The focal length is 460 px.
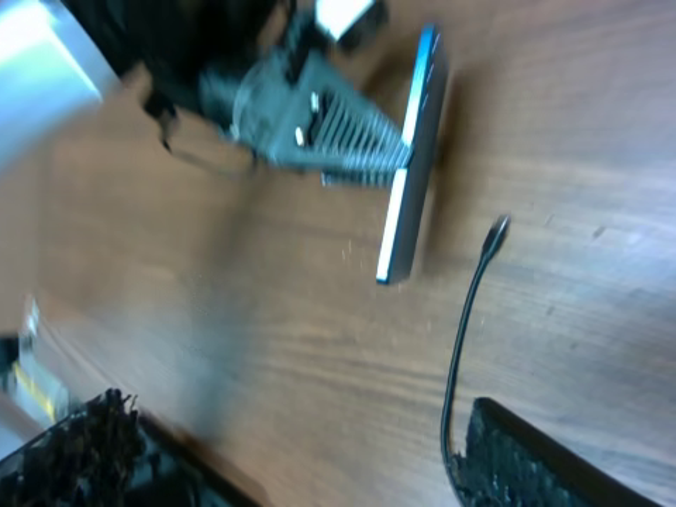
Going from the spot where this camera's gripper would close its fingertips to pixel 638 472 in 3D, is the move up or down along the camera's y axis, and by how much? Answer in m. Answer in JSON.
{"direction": "down", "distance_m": 0.095}

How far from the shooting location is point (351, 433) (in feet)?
1.336

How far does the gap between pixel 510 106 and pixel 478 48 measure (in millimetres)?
53

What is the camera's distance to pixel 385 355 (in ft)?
1.272

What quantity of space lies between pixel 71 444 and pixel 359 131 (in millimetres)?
231

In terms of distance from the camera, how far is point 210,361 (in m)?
0.530

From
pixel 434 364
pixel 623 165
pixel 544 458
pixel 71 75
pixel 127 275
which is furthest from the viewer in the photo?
pixel 127 275

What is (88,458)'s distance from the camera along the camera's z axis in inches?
2.78

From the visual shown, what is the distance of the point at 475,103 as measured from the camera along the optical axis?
34.4 centimetres

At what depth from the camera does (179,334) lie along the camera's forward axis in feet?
1.872

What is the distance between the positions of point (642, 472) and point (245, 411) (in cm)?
35.2

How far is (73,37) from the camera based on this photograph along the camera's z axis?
0.241m

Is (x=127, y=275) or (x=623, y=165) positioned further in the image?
(x=127, y=275)

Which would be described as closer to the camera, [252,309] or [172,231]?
[252,309]

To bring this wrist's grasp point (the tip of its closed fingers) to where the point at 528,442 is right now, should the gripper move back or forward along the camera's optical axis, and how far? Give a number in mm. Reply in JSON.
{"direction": "back", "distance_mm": 21}

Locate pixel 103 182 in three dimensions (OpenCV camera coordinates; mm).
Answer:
(-378, -115, 708)

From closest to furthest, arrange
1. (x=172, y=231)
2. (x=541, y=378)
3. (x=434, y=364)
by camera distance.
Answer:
(x=541, y=378) → (x=434, y=364) → (x=172, y=231)

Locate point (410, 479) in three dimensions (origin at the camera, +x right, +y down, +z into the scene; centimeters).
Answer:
(5.8, 18.2, 37.1)

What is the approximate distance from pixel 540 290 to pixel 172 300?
0.441 metres

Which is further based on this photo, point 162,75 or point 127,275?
point 127,275

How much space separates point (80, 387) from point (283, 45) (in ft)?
2.342

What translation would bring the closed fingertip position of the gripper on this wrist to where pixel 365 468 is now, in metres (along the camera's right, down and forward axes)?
(0.030, 0.151, 0.302)

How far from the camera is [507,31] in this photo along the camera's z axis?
1.085 ft

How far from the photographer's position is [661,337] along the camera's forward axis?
0.277 meters

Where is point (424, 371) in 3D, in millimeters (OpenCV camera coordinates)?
(68, 93, 366)

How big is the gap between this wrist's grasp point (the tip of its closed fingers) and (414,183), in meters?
0.218

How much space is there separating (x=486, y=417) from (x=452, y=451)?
11.59 inches
